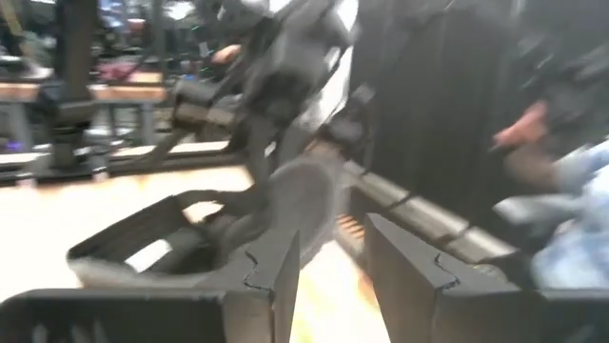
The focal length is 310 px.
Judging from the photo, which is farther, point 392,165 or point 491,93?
point 392,165

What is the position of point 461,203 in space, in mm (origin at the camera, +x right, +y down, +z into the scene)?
(1074, 199, 2120)

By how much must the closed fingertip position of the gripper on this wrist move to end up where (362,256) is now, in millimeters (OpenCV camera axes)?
(63, 89, 297)

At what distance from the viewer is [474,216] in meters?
2.056

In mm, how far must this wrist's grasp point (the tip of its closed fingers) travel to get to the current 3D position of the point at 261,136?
196

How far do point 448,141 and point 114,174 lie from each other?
6.764 feet

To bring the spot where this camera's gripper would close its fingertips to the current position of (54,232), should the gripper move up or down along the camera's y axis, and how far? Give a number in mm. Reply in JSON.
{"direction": "down", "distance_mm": 58}

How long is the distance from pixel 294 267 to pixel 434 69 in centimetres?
233.2

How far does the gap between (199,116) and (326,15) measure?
15.2 cm

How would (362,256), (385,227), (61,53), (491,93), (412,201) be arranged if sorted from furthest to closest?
(412,201) > (491,93) > (61,53) > (362,256) > (385,227)

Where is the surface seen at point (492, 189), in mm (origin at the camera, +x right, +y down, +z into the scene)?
(1157, 90, 1905)

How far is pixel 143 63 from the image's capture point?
1.907 metres

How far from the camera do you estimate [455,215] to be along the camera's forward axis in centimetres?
218.2

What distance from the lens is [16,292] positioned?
31.1cm

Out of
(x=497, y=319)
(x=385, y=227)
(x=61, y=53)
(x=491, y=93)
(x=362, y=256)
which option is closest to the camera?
(x=497, y=319)

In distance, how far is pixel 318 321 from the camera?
0.996 ft

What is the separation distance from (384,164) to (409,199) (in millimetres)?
410

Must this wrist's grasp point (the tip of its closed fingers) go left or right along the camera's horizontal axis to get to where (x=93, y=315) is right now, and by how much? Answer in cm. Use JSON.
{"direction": "left", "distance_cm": 3.5}

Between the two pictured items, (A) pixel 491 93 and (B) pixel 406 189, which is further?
(B) pixel 406 189

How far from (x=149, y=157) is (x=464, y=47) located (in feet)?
6.434

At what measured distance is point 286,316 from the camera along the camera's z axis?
0.078m

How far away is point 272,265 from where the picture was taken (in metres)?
0.068

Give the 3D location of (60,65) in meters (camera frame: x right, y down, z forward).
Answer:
(-0.389, -0.173, 0.481)

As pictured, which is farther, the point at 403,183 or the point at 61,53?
the point at 403,183

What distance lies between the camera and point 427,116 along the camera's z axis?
2.244 metres

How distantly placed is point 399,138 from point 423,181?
0.411 meters

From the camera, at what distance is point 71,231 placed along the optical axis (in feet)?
1.367
